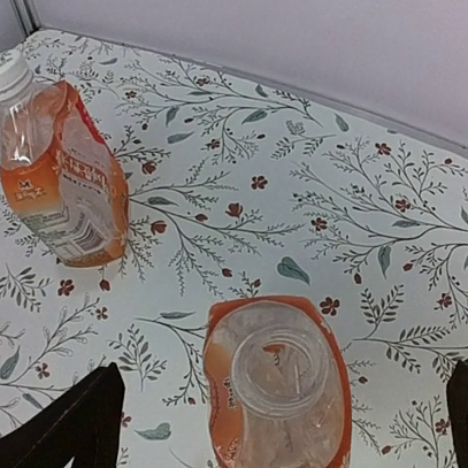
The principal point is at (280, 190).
How far is the bottle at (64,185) from the fingertips along the camera's axes (x right, y down, z forward)? Express x, y, z in cm as the signed offset from the fingertips to it.
-14.7, -5.5, 14.5
